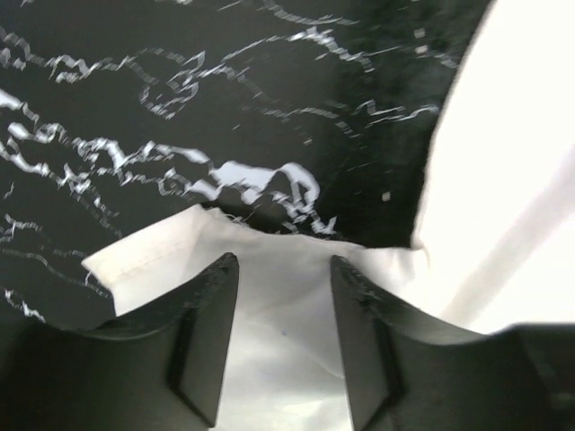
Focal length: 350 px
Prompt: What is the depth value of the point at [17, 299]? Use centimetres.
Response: about 24.1 cm

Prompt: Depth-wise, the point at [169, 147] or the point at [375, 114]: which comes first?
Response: the point at [375, 114]

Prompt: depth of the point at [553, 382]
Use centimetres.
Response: about 3.3 cm

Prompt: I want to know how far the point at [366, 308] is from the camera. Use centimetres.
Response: about 9.0 cm

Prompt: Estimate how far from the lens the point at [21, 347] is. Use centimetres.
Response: about 3.2 cm

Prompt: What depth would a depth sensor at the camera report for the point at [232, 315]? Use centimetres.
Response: about 13.6 cm

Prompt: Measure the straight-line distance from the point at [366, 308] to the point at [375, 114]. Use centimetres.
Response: about 7.8 cm

